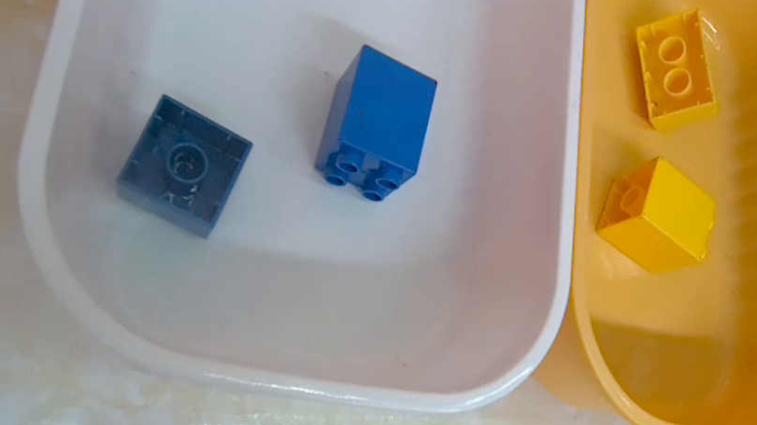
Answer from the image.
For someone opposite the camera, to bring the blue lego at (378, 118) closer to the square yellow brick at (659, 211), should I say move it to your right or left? Left
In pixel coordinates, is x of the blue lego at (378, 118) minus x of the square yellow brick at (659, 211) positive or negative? Negative
